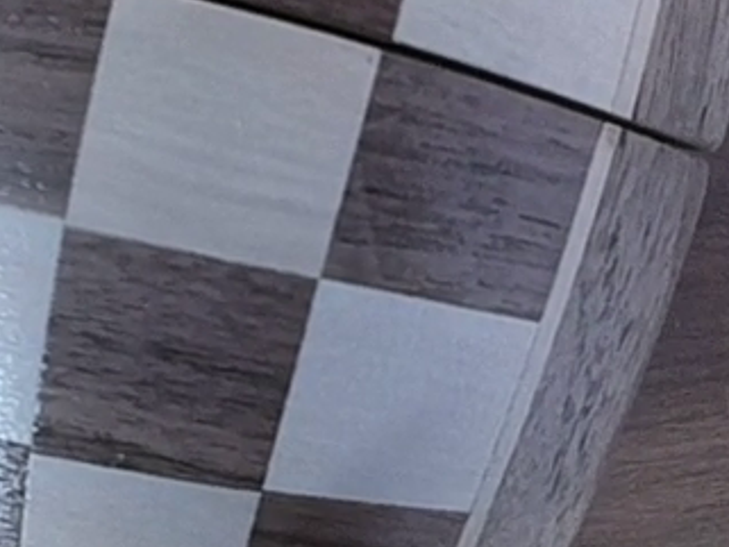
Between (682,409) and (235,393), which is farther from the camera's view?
(682,409)

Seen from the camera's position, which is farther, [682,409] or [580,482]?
[682,409]

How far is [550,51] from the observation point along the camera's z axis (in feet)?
0.298

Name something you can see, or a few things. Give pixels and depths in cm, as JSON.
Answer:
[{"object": "board", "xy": [162, 173], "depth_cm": 8.4}]

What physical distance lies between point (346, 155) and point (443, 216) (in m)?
0.014

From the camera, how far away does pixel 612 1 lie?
3.59 inches

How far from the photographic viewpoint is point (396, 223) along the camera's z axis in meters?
0.092

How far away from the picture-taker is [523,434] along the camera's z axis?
0.105 m

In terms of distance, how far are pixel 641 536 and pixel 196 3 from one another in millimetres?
137

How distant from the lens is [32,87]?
78 mm

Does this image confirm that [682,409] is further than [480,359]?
Yes

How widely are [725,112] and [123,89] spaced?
0.080 meters

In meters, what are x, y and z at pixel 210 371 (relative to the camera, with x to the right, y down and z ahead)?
(-0.019, 0.012, 0.092)

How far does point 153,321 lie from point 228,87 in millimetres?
29

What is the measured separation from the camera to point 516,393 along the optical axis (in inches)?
4.06

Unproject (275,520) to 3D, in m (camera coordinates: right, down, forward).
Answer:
(-0.012, 0.033, 0.100)

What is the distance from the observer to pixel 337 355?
0.095m

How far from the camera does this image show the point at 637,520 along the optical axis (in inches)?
5.91
